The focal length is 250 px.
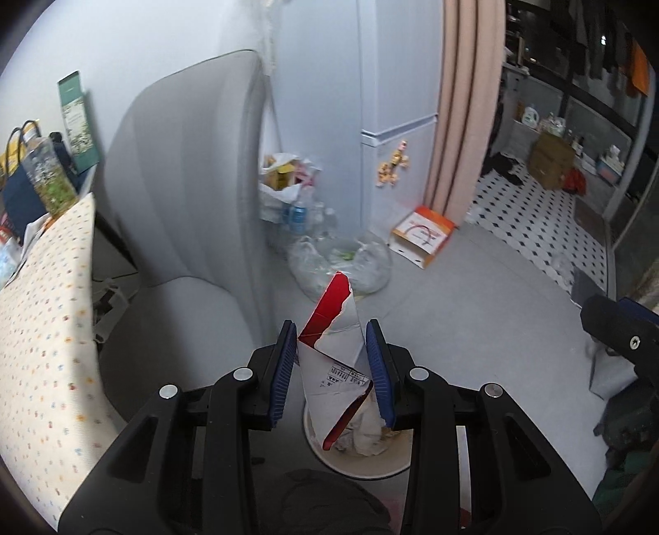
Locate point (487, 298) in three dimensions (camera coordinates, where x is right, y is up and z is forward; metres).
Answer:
(0.691, -0.152, 0.950)

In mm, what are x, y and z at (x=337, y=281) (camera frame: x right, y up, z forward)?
(4, -9, 122)

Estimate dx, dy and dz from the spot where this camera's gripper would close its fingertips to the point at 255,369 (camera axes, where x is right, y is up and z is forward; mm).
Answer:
(-26, -4, -47)

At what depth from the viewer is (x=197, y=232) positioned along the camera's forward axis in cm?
45.3

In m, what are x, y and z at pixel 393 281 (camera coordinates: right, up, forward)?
(0.271, -0.075, 1.046)

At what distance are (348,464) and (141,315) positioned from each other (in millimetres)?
578

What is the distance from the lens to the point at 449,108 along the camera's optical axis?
80.7 cm

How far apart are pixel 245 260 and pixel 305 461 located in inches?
25.09

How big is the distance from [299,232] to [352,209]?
0.227m

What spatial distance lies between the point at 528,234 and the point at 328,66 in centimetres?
142.2

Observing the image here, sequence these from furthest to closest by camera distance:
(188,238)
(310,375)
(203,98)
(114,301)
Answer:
1. (114,301)
2. (188,238)
3. (203,98)
4. (310,375)

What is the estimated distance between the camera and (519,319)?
0.864 meters

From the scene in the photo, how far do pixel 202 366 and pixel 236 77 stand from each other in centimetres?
48.4

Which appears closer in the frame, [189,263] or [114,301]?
[189,263]

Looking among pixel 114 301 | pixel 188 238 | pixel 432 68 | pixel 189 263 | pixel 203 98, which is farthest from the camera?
pixel 114 301

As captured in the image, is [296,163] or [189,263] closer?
[189,263]

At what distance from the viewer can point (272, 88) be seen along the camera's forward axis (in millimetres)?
836

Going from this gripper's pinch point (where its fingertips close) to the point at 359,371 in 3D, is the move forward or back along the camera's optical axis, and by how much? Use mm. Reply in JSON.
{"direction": "back", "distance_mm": 21}

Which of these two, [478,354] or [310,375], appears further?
[478,354]

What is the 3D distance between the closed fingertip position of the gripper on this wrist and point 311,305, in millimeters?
872

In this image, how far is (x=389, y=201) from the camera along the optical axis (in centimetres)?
95.4

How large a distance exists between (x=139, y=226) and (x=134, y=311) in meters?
0.217

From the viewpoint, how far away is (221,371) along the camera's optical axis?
41.3 centimetres

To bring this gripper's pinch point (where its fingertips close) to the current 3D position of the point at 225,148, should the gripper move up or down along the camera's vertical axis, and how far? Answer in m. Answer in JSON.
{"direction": "up", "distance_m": 0.160}

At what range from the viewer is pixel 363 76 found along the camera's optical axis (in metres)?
0.559

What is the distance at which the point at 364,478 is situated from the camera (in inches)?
11.89

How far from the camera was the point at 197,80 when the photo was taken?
0.954 ft
